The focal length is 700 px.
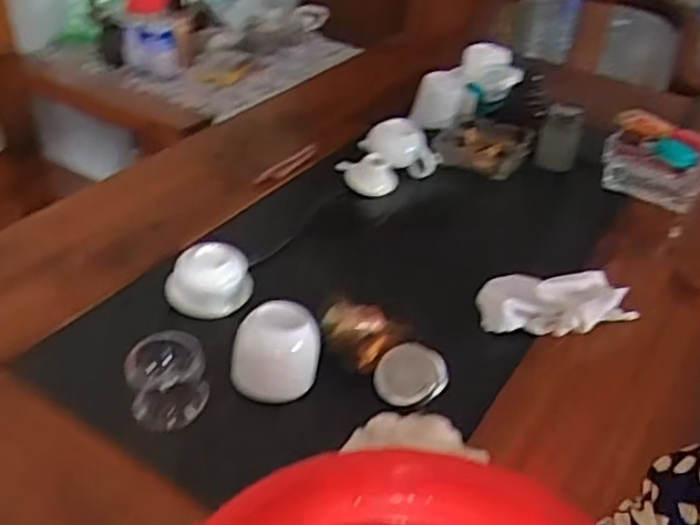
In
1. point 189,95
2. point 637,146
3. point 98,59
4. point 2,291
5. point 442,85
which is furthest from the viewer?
point 98,59

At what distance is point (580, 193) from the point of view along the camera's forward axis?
98.4 cm

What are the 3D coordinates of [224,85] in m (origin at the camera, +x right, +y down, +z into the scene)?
(-0.277, -0.389, 1.545)

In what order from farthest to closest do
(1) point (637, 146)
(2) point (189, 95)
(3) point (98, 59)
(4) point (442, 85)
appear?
1. (3) point (98, 59)
2. (2) point (189, 95)
3. (4) point (442, 85)
4. (1) point (637, 146)

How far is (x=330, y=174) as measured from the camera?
3.185 ft

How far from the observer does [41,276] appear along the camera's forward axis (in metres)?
0.740

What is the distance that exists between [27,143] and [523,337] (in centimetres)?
121.4

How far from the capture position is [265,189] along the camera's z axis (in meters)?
0.920

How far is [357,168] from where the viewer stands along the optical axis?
961mm

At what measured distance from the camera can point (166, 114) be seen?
1.283m

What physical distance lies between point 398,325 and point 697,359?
330 millimetres

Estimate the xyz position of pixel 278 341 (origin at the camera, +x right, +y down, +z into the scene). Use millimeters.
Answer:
(-63, 69, 615)

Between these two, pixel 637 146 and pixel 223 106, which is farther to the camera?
pixel 223 106

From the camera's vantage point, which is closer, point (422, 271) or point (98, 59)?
point (422, 271)

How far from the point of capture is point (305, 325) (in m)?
0.630

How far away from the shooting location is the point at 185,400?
0.616 metres

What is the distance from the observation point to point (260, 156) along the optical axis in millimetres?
1036

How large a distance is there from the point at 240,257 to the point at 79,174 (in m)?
0.981

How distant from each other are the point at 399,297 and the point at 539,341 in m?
0.254

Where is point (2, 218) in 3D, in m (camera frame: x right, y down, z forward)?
(-0.788, -0.099, 1.593)

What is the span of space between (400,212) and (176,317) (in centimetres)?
36.7

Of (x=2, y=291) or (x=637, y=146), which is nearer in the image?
(x=2, y=291)

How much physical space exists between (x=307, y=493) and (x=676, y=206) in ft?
2.274
